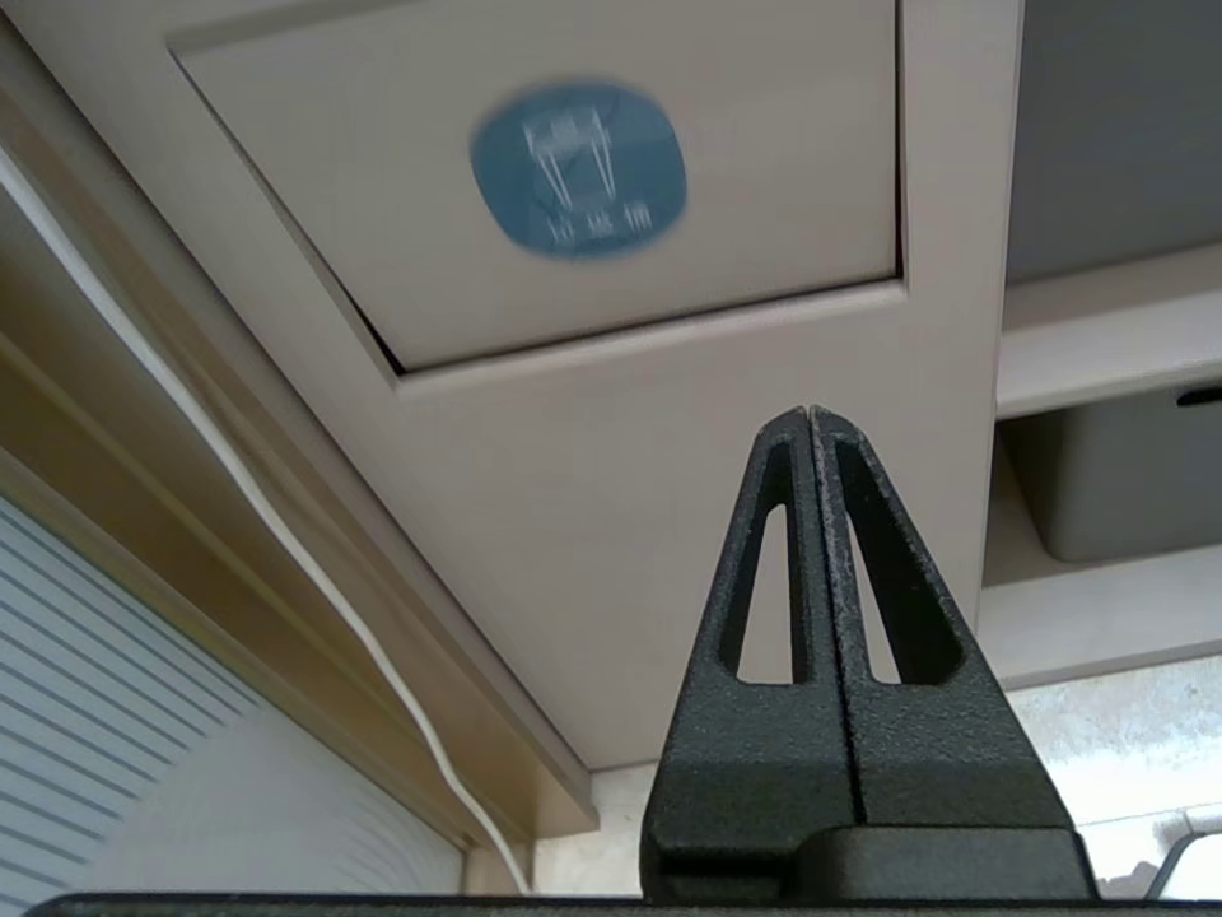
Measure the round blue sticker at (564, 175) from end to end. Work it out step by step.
Real size ≈ 9.8 cm
Edge pixels: (485, 202), (675, 139)
Size in pixels = √((675 - 485)² + (202 - 139)²) = 200 px
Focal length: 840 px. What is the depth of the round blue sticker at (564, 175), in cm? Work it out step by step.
Depth = focal length × real size / size in pixels = 840 × 9.8 / 200 = 41.2 cm
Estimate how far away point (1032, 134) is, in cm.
53.8
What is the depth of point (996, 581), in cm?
94.2
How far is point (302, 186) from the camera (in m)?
0.390
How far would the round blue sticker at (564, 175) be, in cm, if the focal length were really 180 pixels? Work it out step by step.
Depth = focal length × real size / size in pixels = 180 × 9.8 / 200 = 8.8 cm
